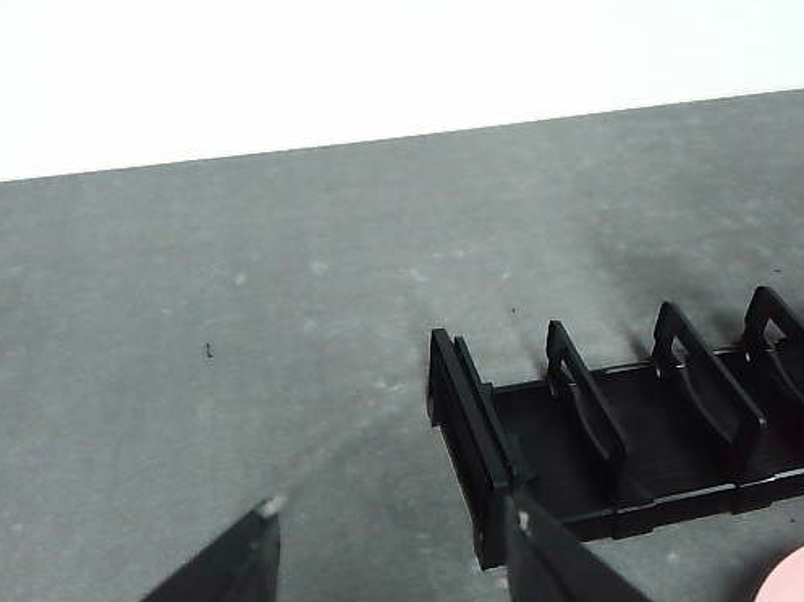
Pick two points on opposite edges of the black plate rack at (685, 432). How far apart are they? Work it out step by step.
Actual span ≈ 12.9 cm
Opposite edges: (658, 313), (686, 518)
Span in the image = √((686 - 658)² + (518 - 313)²) = 207 px
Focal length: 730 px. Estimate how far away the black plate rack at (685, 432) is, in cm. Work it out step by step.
Distance from the camera = focal length · actual span / span in the image = 730 · 12.9 / 207 = 45.5 cm
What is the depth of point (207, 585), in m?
0.09
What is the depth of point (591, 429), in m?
0.47
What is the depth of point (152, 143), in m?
0.73
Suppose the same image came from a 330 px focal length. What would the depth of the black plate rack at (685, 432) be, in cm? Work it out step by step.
Distance from the camera = focal length · actual span / span in the image = 330 · 12.9 / 207 = 20.6 cm
